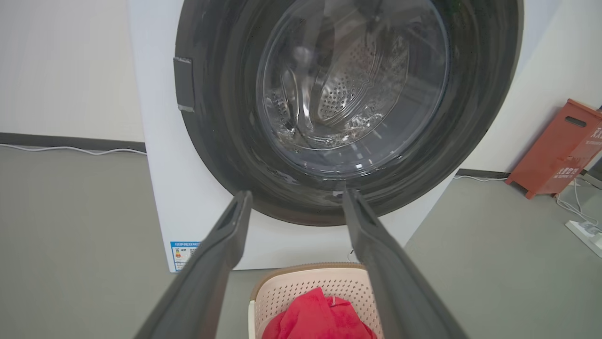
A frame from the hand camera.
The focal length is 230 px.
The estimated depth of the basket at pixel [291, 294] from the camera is 44.6 centimeters.
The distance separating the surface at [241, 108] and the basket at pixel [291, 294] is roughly 36.0 centimeters.
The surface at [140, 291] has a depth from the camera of 46.1 centimeters.
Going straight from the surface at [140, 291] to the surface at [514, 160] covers 150.2 centimeters.
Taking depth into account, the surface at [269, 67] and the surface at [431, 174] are 32.9 centimeters apart.
